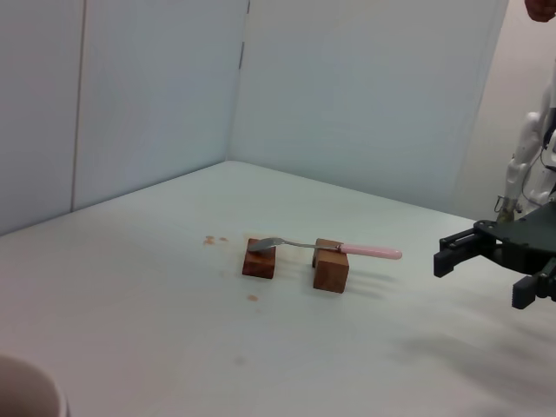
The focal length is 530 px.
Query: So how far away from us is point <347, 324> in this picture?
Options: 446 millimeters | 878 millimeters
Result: 446 millimeters
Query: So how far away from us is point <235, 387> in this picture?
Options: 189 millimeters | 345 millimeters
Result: 345 millimeters
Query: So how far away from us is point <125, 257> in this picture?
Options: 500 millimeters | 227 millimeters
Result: 500 millimeters
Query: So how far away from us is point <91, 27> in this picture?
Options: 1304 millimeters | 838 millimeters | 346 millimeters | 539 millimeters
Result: 539 millimeters
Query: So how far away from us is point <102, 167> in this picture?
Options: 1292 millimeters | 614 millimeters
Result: 614 millimeters
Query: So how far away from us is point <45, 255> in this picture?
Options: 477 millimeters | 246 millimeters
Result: 477 millimeters
